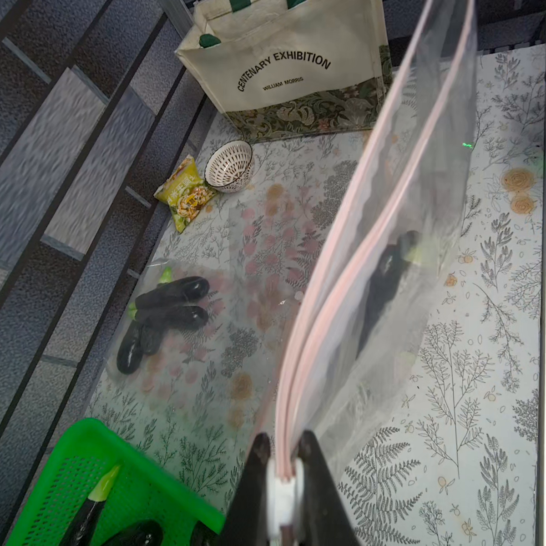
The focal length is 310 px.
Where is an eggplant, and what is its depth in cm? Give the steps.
Pixel: (186, 290)
Opposite edges: (135, 303), (209, 284)
Apparent size = √((209 - 135)² + (303 - 284)²) = 76 px
Real size ≈ 14.3 cm
Distance from the camera = focal length · real size / apparent size = 310 · 14.3 / 76 = 58.3 cm
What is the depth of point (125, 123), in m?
0.67
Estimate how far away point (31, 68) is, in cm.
51.7
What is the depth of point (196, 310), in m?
0.55
